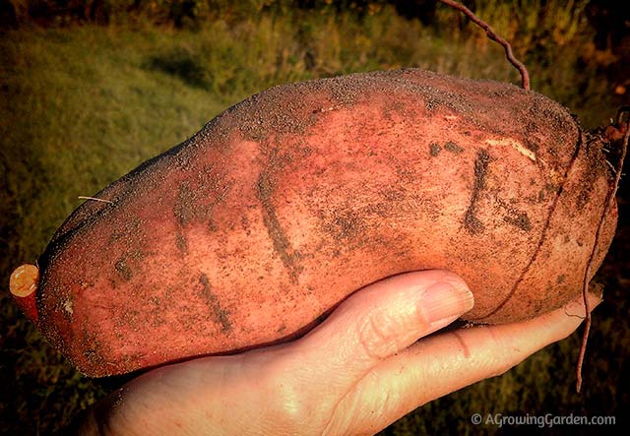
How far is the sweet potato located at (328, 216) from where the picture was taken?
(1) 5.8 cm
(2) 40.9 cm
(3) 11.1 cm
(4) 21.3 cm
4
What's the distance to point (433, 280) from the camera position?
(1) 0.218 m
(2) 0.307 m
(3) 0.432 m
1
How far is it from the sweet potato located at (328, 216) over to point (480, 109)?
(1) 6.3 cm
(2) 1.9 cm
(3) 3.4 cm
1
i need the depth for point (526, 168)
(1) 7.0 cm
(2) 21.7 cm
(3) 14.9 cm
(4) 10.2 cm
2
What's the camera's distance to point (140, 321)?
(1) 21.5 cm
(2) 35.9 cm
1
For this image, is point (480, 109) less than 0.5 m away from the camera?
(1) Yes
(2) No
1
